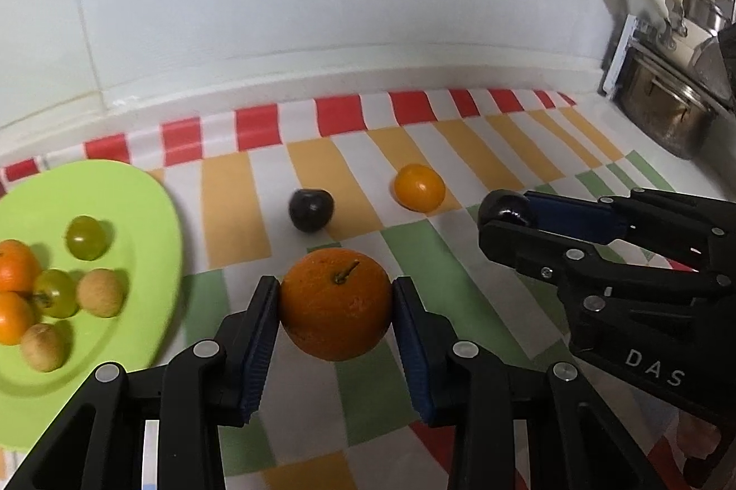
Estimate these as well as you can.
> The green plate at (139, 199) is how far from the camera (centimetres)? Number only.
20.1
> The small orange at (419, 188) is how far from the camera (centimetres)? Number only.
21.6
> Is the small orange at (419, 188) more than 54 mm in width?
Nope
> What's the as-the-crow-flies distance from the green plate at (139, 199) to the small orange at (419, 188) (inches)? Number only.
7.3
